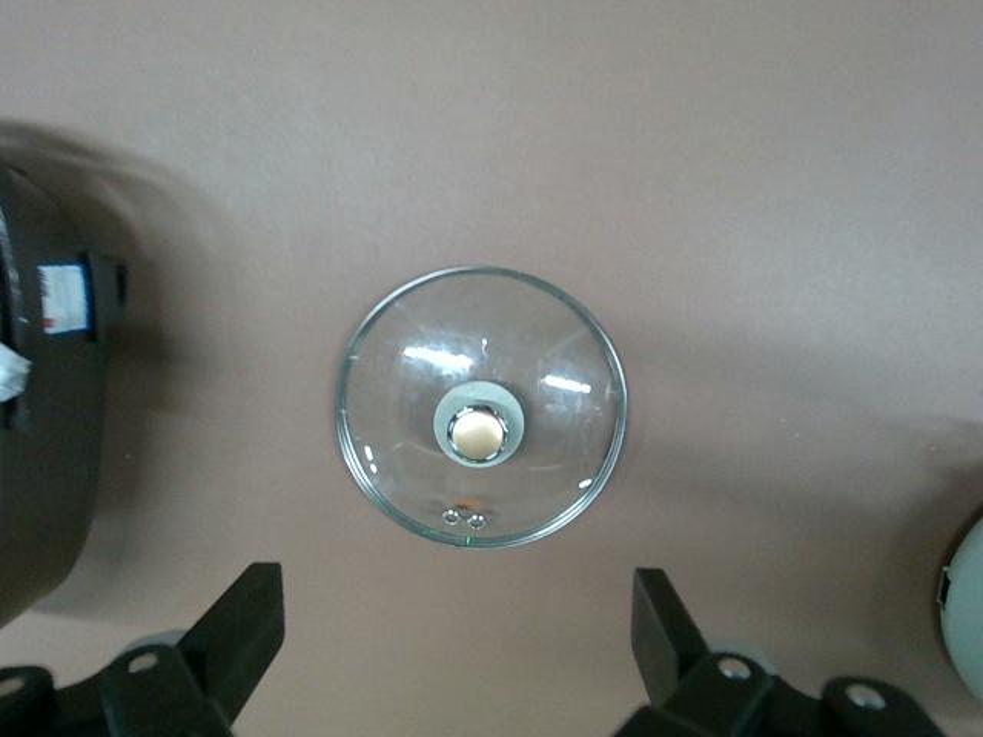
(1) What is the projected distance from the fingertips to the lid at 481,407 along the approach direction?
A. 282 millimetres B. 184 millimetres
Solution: A
